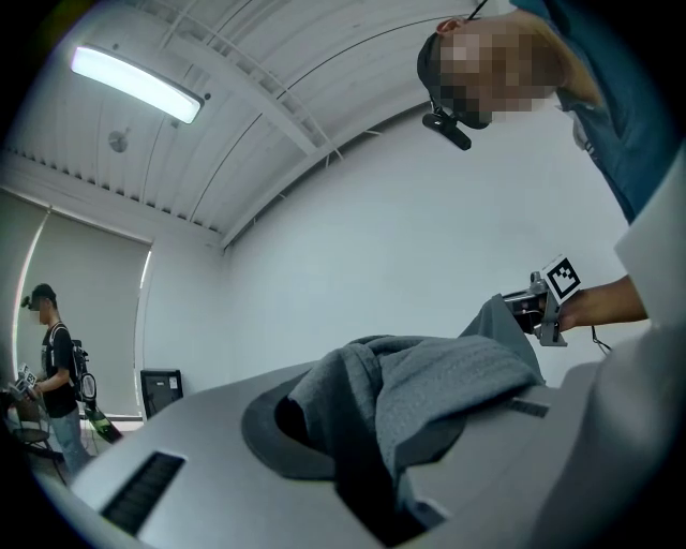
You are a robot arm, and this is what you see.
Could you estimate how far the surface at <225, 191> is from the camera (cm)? 145.4 cm.
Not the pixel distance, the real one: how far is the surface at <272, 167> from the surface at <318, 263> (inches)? Around 45.2 in, point to point.
